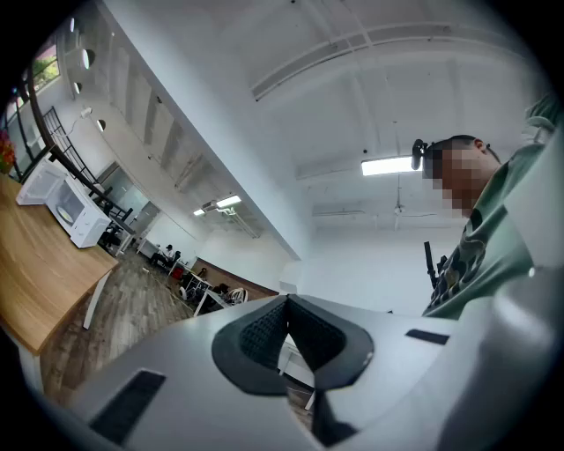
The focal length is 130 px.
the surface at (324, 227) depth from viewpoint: 3.05 metres.
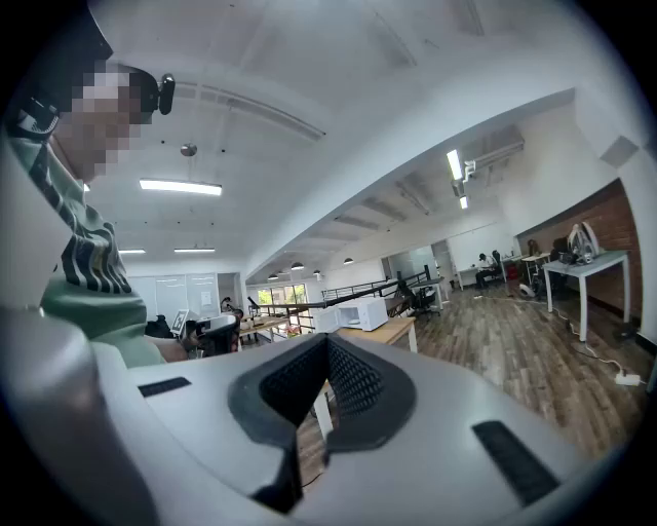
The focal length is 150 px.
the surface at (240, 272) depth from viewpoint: 5.55 metres.
